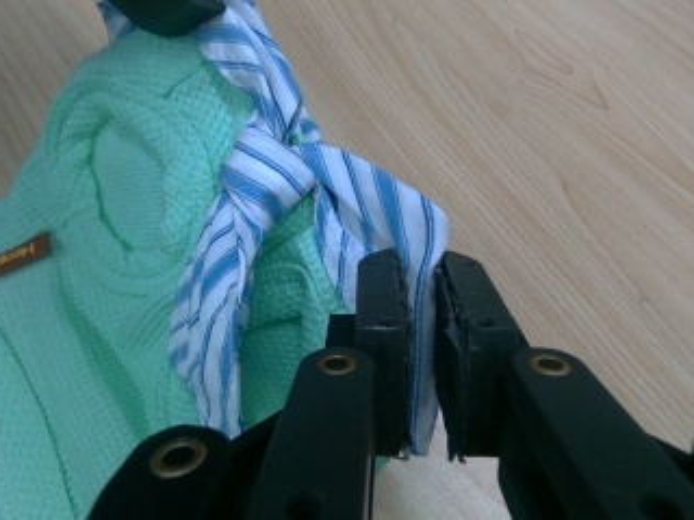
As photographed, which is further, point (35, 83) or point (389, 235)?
point (35, 83)

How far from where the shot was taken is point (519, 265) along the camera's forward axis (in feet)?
0.596

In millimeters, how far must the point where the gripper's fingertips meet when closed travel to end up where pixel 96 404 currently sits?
95

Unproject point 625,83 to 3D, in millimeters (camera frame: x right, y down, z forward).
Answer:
(136, -86, 221)

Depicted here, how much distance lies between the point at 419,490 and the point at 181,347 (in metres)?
0.100

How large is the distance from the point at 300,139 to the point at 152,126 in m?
0.037

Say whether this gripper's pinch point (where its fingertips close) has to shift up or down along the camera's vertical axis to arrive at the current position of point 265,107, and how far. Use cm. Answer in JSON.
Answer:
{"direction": "up", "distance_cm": 3.9}

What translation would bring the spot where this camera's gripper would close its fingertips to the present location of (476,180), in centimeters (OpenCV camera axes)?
(3.9, -4.0, 8.5)

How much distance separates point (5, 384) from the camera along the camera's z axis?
0.146 meters

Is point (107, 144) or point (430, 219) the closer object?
point (430, 219)

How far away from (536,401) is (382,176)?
4.7cm

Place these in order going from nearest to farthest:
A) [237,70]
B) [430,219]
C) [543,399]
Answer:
[543,399], [430,219], [237,70]

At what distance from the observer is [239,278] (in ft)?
0.290

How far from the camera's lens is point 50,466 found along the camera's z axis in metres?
0.133

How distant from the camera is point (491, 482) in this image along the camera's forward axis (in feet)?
0.496

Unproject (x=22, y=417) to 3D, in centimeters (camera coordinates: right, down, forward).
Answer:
(-9.3, 4.5, 14.0)

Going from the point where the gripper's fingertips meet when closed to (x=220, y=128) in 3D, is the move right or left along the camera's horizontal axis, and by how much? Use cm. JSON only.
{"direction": "left", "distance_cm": 4.5}

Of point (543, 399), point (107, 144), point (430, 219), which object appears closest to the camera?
point (543, 399)

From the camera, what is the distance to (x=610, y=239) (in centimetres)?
18.7

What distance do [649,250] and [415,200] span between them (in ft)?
0.499

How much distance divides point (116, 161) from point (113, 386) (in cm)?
6.2

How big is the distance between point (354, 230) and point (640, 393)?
13.7 centimetres

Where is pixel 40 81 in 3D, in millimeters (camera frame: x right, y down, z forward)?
(-133, -78, 212)

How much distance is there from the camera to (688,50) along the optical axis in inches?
9.08

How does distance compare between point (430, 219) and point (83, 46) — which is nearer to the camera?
point (430, 219)

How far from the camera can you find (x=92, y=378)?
14.0cm

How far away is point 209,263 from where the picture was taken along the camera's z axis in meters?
0.089
